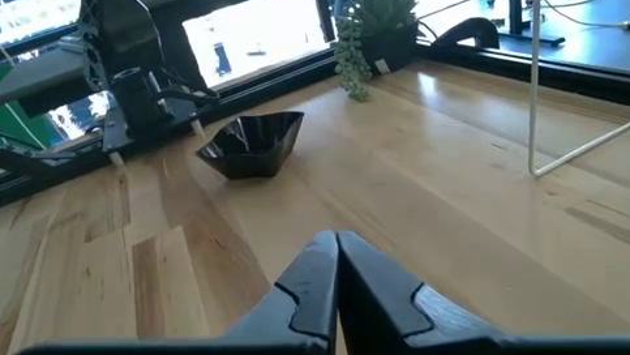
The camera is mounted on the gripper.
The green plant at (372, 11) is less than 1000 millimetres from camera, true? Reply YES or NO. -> YES
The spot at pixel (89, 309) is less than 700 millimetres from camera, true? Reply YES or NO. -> YES
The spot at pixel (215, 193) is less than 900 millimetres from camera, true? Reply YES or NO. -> YES
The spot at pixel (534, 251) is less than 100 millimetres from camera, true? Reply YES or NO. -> NO
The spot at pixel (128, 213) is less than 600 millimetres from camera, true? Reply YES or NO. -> YES
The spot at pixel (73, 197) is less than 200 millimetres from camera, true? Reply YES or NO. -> NO
